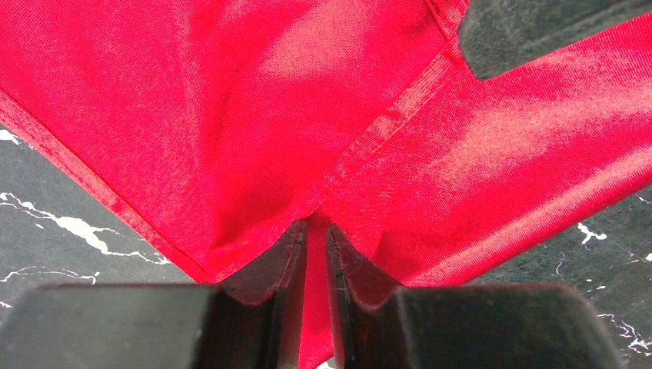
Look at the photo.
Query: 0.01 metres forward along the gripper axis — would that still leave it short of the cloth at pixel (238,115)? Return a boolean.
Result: true
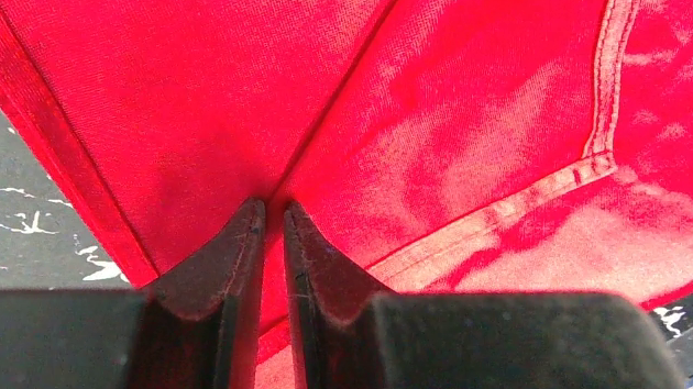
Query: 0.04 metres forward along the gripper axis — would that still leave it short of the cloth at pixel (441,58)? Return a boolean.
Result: false
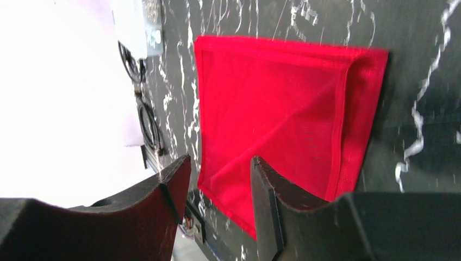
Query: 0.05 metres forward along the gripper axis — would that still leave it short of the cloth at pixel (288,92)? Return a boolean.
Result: true
